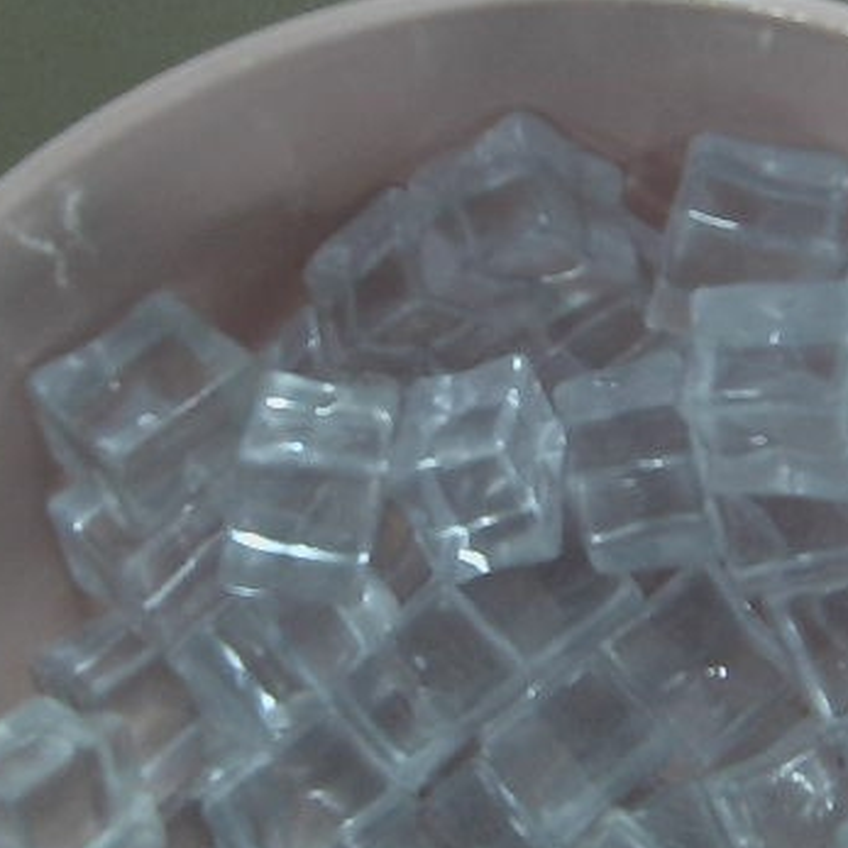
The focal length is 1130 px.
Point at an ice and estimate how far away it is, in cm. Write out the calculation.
Location: (780, 402)
Edges: (780, 284), (780, 494)
Size in the image = 494 - 284 = 210 px
Actual size ≈ 2.8 cm
Distance from the camera = focal length · actual size / size in the image = 1130 · 2.8 / 210 = 15.1 cm
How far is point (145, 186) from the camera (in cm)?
13.0
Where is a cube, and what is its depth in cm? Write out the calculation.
Location: (758, 213)
Edges: (666, 228), (842, 257)
Size in the image = √((842 - 666)² + (257 - 228)²) = 178 px
Actual size ≈ 2.3 cm
Distance from the camera = focal length · actual size / size in the image = 1130 · 2.3 / 178 = 14.6 cm
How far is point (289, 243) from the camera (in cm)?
15.7
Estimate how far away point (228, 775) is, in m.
0.162
